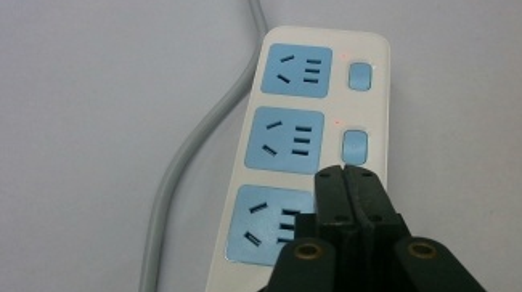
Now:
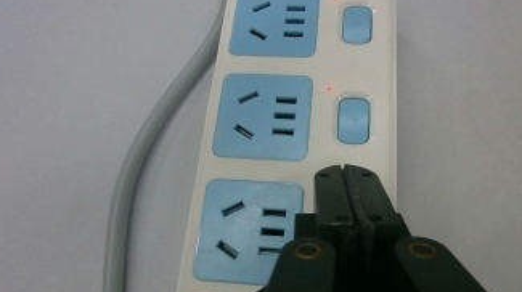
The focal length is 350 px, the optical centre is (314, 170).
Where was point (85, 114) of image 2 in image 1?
[135, 133]
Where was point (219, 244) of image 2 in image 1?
[246, 234]
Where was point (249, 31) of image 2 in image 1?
[277, 76]
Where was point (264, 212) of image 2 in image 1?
[282, 212]
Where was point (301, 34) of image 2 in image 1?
[316, 80]
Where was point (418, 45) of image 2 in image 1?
[407, 95]
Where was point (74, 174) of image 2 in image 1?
[122, 179]
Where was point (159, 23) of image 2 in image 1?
[200, 65]
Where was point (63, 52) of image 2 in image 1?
[120, 82]
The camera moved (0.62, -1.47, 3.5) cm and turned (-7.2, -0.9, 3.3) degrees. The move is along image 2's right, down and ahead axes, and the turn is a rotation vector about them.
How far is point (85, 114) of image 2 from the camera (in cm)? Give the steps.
Match in image 1: (135, 133)
Lens distortion: small
Without the rotation = (135, 133) rotated by (7.2, 0.9, -3.3) degrees = (135, 99)
Disparity in x = 135 - 85 = 50 px
Pixels from centre = 135 - 314 = -179 px
Depth = (focal length · move right - pixels from centre · move ahead) / disparity = (350 · 0.62 - (-179) · 3.5) / 50 = (217 - (-626.5)) / 50 = 843.5 / 50 = 16.9 cm
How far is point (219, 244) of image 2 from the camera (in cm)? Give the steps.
Match in image 1: (246, 234)
Lens distortion: small
Without the rotation = (246, 234) rotated by (7.2, 0.9, -3.3) degrees = (255, 193)
Disparity in y = 193 - 244 = -51 px
Pixels from centre = 193 - 170 = 23 px
Depth = (focal length · move down - pixels from centre · move ahead) / disparity = (350 · (-1.47) - 23 · 3.5) / (-51) = (-514.5 - 80.5) / (-51) = -595 / (-51) = 11.7 cm
